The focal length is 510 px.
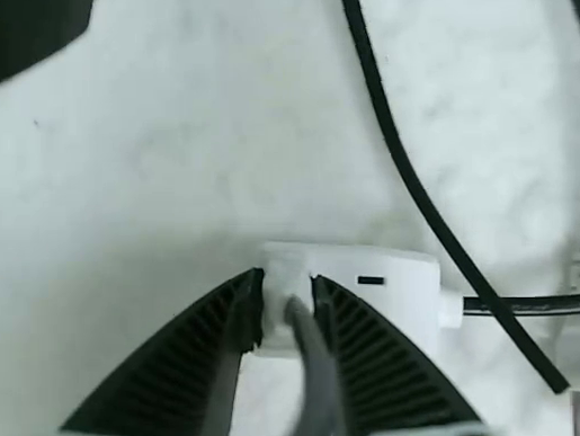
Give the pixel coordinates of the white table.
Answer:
(142,145)

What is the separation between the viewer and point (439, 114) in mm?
153

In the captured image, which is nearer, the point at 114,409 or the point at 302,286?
the point at 114,409

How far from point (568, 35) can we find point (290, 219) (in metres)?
0.100

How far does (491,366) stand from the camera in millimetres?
147

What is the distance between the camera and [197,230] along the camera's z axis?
15.1cm

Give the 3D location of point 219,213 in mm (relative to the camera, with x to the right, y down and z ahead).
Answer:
(-21, -1, 151)

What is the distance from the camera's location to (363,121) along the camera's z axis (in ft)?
0.500

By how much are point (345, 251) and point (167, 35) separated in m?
0.084

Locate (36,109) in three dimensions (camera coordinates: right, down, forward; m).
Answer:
(-0.075, -0.032, 0.153)

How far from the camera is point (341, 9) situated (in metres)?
0.154

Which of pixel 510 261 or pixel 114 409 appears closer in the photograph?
pixel 114 409

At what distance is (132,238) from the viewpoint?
0.495 feet

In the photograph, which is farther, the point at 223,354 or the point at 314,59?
the point at 314,59

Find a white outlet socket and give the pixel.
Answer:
[380, 299]

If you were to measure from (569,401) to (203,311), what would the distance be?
0.109m

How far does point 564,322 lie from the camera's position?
0.481 feet

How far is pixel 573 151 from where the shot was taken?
15.1 centimetres

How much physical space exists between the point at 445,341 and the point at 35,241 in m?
0.123
